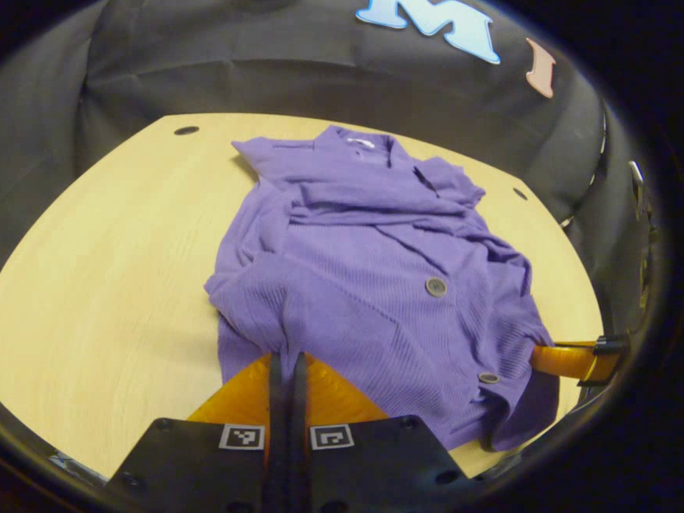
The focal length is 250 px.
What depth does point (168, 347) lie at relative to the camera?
149mm

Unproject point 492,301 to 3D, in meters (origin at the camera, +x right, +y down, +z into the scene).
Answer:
(0.175, 0.056, 0.242)

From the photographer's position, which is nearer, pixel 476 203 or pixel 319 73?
pixel 476 203

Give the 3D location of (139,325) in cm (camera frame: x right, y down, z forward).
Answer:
(-16.7, 6.9, 15.1)

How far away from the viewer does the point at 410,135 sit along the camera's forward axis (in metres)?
0.596

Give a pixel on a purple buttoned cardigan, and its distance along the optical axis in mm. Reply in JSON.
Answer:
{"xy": [365, 280], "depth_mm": 231}

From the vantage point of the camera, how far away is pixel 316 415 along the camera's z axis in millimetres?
83

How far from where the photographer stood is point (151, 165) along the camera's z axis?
0.300 meters

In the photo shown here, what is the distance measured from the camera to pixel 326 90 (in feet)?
1.596

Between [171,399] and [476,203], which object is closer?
[171,399]

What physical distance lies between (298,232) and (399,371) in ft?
0.589

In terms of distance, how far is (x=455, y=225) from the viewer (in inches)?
12.17

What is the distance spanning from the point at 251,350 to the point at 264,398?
0.252 feet

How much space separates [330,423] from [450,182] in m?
0.362

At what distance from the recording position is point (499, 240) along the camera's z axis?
304 millimetres

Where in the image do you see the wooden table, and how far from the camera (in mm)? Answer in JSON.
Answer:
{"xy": [101, 280], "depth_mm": 161}

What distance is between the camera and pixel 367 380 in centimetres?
16.0

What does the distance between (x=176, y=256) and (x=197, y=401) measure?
0.160 m

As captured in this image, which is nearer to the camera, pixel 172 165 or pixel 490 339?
pixel 490 339
